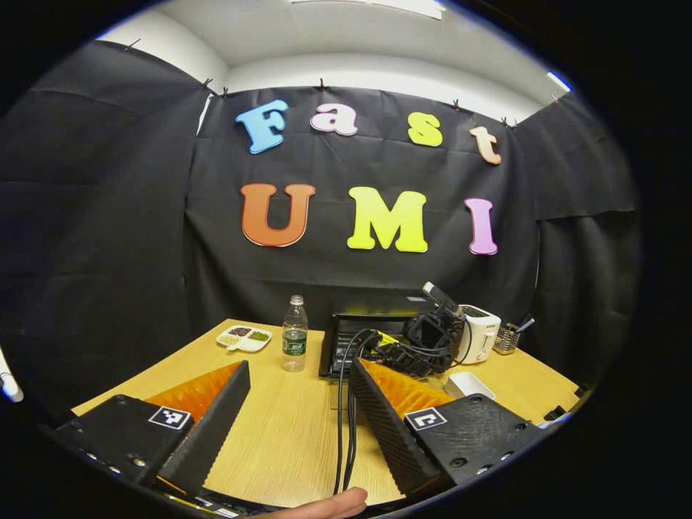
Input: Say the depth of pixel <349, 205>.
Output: Roughly 0.920m
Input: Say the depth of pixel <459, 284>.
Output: Roughly 0.921m
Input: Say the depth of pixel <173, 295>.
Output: Roughly 0.723m
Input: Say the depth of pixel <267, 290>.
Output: Roughly 0.871m
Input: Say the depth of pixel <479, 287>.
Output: Roughly 0.921m
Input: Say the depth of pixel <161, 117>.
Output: Roughly 0.514m
